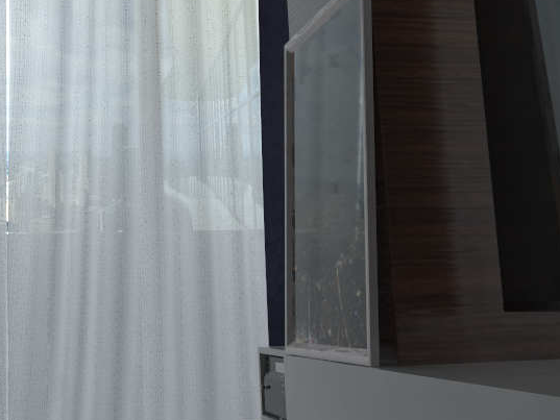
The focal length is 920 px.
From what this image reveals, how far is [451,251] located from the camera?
1.66 m

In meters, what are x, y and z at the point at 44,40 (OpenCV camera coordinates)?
(-0.84, -0.61, 3.21)

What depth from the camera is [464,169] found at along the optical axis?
5.52ft

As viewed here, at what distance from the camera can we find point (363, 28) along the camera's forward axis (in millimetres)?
1651

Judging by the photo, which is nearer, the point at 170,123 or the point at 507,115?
the point at 507,115

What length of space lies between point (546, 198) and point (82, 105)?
6.89 feet

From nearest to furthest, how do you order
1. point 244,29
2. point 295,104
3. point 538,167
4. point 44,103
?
point 538,167
point 295,104
point 44,103
point 244,29

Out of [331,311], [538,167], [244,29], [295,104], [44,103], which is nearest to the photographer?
[538,167]

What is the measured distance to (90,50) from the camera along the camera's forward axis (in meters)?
3.20

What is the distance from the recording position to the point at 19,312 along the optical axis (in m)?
3.06

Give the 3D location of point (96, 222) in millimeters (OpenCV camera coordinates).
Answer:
(-638, 45, 3178)

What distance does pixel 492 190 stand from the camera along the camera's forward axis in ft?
5.19

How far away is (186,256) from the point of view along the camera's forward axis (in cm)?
325

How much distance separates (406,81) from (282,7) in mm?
1836

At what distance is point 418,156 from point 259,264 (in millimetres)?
1720

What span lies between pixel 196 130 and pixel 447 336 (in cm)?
178

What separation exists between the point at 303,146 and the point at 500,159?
1.78 ft

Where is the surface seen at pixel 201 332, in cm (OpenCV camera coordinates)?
(-27, 42, 318)

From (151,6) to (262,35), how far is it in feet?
1.38

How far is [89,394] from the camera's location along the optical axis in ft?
10.2

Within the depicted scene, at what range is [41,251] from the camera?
3101mm

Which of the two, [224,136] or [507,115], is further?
[224,136]

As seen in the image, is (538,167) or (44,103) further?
(44,103)
